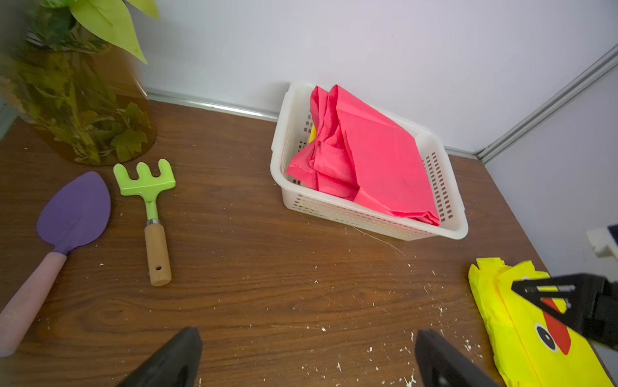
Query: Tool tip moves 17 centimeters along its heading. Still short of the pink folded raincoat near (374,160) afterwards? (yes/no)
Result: Yes
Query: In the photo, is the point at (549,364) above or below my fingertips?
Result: Below
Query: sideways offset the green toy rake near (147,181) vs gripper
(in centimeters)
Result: left by 25.0
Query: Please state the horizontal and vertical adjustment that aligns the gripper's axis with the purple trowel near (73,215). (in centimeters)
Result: left by 32.1, down by 5.4
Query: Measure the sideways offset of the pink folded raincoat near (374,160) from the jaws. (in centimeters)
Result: right by 10.7
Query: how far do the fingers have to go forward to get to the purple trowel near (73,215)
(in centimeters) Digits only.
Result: 19.6
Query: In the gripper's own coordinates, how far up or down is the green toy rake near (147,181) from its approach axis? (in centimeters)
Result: down by 3.0
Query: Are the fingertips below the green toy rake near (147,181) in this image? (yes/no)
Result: Yes
